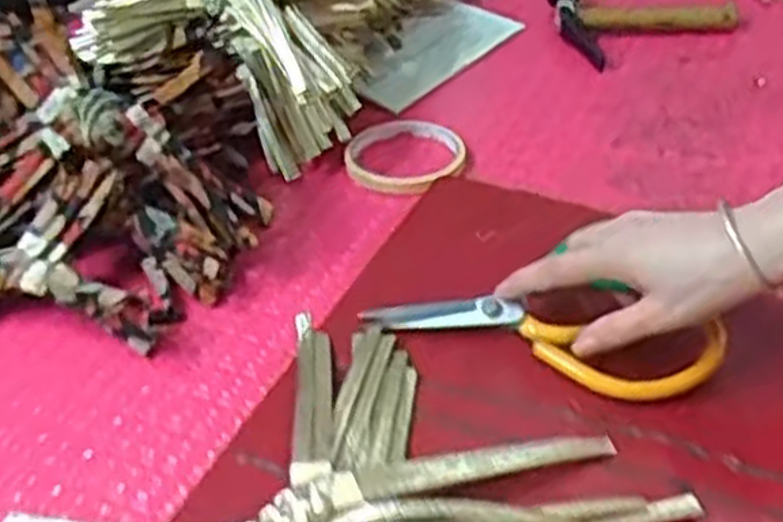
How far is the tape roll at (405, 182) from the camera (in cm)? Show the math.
Opposite edges: (343, 157), (468, 157)
Real size: about 9.3 cm
Size in pixels = 468 - 343 = 125 px
Focal length: about 980 px
Distance from the camera = focal length * real size / size in pixels = 980 * 9.3 / 125 = 72.9 cm
